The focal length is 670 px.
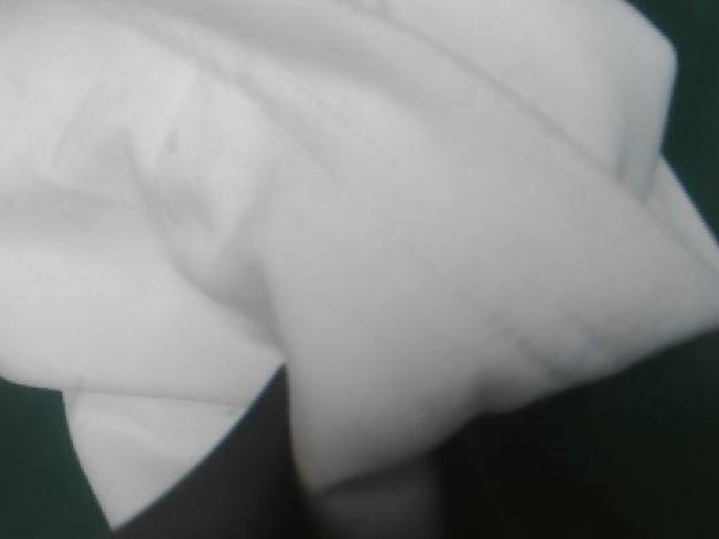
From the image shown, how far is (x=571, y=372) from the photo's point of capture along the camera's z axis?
0.293 ft

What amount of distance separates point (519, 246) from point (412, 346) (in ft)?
0.062

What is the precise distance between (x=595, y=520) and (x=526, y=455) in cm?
1.5

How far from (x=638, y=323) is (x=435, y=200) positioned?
30 millimetres

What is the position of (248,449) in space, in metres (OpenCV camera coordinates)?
(-0.015, 0.024, 0.090)

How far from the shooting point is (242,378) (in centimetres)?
11.6

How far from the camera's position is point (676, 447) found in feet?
0.303

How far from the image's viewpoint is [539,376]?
8.9 cm

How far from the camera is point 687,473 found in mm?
92

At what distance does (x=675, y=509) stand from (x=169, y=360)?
0.085 meters

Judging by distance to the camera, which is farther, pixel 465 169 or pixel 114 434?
pixel 114 434

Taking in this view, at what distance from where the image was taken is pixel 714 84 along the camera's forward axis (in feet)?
0.291

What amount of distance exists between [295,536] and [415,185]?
54mm

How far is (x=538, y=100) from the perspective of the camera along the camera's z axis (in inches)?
3.53

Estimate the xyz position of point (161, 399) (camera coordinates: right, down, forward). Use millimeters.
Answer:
(-37, 24, 126)

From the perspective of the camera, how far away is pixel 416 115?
0.092m

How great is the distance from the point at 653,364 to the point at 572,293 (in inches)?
0.61

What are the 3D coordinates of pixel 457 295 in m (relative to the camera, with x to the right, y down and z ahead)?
(0.013, 0.003, 0.087)

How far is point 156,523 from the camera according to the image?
73mm

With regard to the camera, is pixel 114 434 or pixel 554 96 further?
pixel 114 434

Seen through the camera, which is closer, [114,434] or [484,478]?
[484,478]
